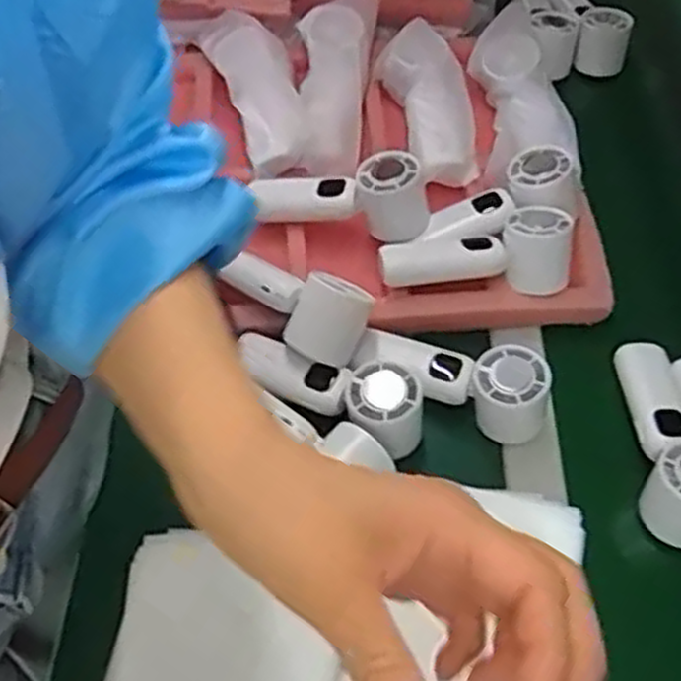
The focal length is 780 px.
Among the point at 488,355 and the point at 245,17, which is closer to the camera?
the point at 488,355

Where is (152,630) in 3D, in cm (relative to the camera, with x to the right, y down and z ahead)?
(-12.1, 18.5, 52.1)

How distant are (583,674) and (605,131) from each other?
713 mm

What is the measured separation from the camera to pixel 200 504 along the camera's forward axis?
28.8 cm

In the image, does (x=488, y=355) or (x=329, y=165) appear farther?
(x=329, y=165)

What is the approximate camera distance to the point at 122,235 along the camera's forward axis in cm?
33.4

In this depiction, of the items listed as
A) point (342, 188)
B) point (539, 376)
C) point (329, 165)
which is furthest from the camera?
point (329, 165)

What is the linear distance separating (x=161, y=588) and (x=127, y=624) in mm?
30

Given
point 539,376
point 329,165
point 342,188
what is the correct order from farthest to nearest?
point 329,165
point 342,188
point 539,376

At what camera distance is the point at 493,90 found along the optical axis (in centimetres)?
73.0

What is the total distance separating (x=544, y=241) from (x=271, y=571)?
0.418m

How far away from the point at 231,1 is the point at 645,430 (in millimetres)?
565

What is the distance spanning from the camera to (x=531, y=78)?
28.45 inches

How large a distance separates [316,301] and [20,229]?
0.304 meters

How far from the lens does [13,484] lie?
1.357ft

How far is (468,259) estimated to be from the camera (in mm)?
625

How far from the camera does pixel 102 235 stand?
0.331m

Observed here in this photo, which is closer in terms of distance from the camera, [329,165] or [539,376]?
[539,376]

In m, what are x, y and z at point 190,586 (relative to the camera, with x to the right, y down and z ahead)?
(-0.098, 0.160, 0.527)

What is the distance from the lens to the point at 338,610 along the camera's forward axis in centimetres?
24.8

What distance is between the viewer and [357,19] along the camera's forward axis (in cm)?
71.9

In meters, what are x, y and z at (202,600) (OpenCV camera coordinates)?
(-0.089, 0.167, 0.522)

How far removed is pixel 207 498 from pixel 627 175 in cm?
68.3
